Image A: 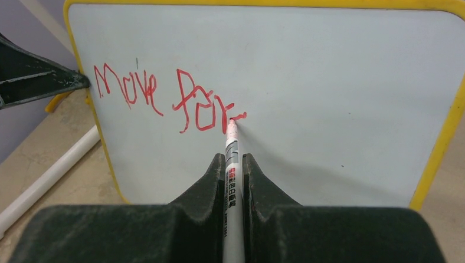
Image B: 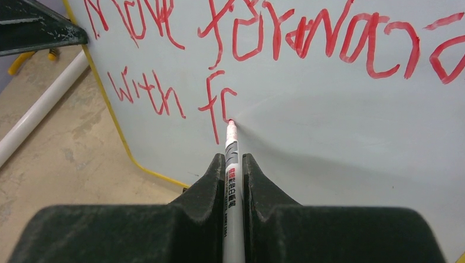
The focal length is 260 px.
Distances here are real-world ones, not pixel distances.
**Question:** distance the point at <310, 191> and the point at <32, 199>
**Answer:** 42.1 cm.

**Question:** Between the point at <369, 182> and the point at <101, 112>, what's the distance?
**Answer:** 42.5 cm.

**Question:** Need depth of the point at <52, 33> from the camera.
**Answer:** 23.1 cm.

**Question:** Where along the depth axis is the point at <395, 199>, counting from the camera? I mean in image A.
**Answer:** 16.8 cm.

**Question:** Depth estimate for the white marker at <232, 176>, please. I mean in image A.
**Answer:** 12.4 cm.

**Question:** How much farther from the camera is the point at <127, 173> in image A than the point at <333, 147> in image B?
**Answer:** 16.6 cm.

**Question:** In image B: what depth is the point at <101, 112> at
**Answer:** 44.6 cm.

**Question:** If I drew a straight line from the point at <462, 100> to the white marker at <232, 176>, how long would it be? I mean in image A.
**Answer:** 12.5 cm.

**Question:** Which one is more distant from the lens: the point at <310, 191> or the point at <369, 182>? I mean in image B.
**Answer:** The point at <310, 191>.

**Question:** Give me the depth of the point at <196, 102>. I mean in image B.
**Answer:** 22.4 cm.

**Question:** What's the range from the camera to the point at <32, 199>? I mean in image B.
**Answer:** 39.9 cm.

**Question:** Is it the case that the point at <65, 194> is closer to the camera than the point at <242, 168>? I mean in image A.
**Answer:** No.

